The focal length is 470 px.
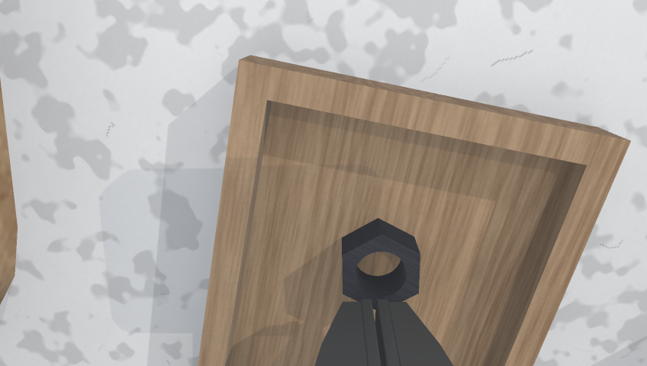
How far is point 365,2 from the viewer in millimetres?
90

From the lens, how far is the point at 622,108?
0.314 feet

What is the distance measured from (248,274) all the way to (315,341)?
0.02m

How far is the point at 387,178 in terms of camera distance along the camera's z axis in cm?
9.9

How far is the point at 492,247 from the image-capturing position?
10.4cm

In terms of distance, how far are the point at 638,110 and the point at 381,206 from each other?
5.6 cm

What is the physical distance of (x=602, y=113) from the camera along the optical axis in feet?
0.32

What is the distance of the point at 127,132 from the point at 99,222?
0.92 inches

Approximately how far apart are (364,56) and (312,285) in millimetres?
52

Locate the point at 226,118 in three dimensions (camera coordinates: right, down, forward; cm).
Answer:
(-2.1, -1.4, 9.9)

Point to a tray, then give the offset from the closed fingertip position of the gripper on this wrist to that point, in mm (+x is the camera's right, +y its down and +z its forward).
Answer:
(420, 184), offset (10, -30, 0)

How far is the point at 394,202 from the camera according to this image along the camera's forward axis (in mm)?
101

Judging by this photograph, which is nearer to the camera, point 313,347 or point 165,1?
point 165,1

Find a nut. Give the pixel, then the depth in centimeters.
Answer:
(390, 282), 10.3 centimeters

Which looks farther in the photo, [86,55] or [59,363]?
[59,363]

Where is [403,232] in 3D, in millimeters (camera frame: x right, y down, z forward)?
(18, 11, 102)

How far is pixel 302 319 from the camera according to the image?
0.11 metres

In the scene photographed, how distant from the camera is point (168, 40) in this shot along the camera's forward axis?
0.308ft
